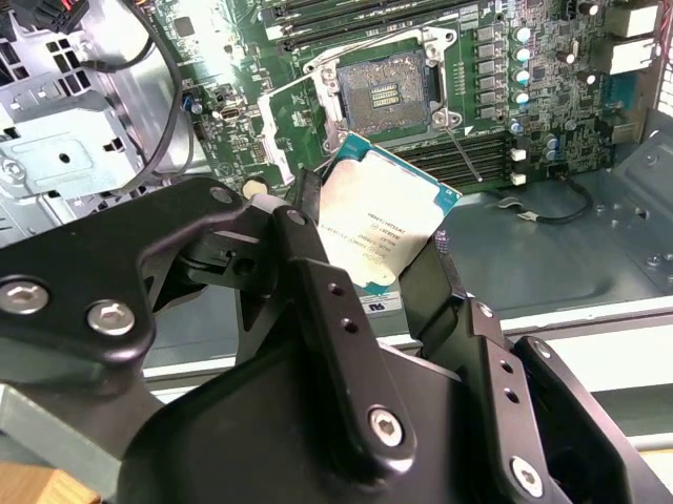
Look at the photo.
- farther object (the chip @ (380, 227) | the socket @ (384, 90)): the socket
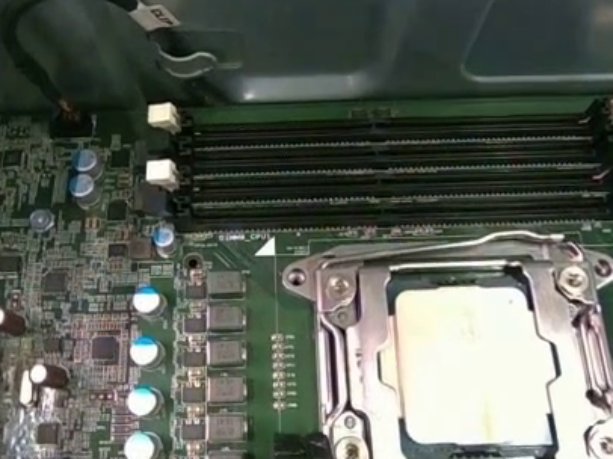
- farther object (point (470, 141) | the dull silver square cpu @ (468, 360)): point (470, 141)
